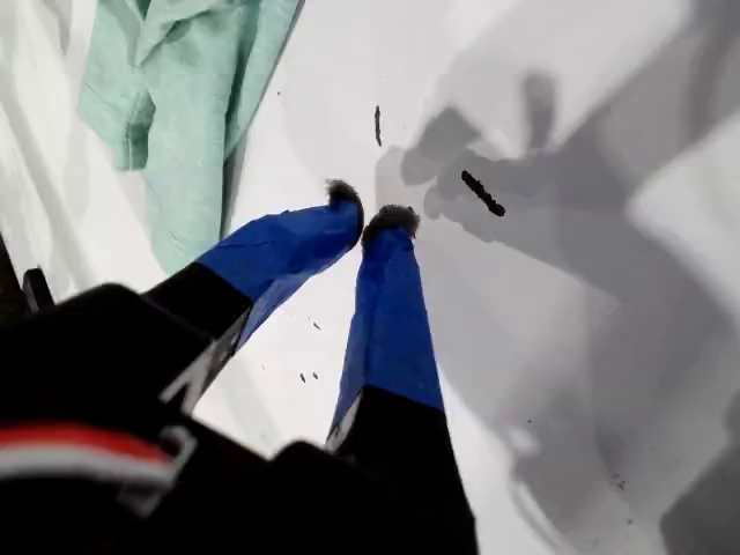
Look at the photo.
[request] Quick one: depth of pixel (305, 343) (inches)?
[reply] 9.2 inches
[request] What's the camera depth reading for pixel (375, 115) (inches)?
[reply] 6.5 inches
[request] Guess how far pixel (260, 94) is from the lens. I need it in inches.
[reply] 7.9 inches
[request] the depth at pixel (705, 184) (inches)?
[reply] 4.4 inches
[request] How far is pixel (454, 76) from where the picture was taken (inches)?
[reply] 5.6 inches
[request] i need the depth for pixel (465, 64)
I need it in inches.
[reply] 5.5 inches
